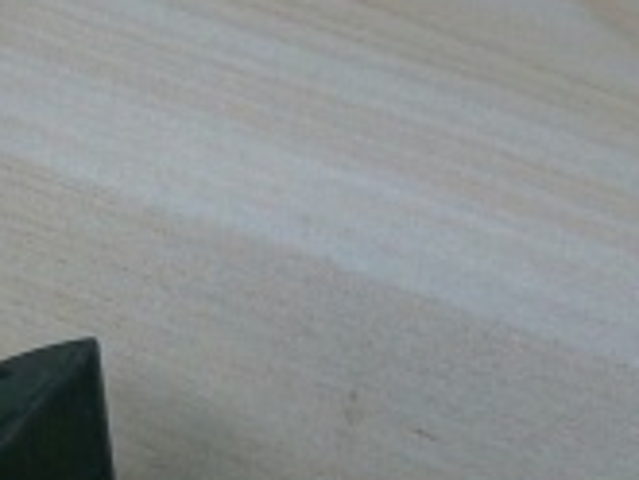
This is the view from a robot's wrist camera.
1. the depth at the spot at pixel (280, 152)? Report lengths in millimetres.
The spot at pixel (280, 152) sits about 129 mm away.
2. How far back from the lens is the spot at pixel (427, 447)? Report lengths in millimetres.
102 mm from the camera.
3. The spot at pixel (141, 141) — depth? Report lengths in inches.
5.2 in from the camera.
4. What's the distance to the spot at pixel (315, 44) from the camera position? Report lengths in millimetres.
140 mm, roughly.
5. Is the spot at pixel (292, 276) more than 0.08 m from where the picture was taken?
yes
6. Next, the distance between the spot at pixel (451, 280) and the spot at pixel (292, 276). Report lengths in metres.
Around 0.022 m.
